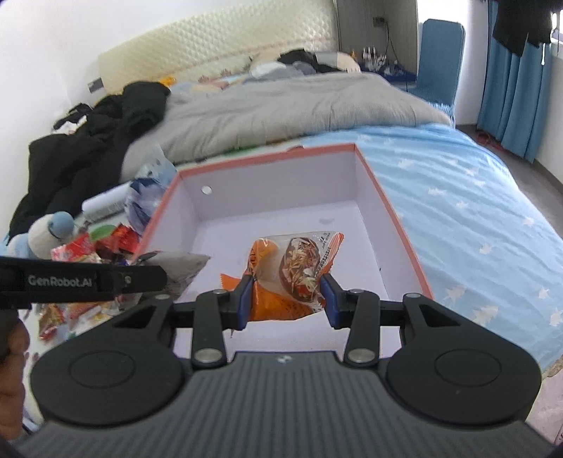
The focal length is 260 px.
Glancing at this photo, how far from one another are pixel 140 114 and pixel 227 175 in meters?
0.457

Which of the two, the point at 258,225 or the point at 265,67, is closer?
the point at 258,225

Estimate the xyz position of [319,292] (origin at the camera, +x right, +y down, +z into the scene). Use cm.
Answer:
(1.7, 3.7, 12.7)

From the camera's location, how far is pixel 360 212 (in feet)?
1.423

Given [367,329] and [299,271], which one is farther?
[299,271]

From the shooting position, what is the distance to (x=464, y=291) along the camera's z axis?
282mm

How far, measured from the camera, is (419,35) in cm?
118.0

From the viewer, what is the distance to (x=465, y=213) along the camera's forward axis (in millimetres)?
396

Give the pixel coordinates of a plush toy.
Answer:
[46,233]

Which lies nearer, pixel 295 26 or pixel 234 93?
pixel 234 93

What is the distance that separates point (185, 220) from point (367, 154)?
0.421 m

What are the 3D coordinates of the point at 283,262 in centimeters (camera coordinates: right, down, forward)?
(-0.2, 2.3, 13.6)

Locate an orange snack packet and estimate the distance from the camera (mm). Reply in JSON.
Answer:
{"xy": [292, 271], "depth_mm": 133}

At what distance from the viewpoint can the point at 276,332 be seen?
0.984 feet

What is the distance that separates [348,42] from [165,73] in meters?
1.346

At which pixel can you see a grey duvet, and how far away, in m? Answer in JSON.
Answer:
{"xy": [282, 106], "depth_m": 0.710}

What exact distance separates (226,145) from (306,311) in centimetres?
62.0

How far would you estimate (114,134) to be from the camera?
67.4 centimetres

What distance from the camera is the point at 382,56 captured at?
1.586 metres

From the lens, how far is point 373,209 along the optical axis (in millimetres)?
346
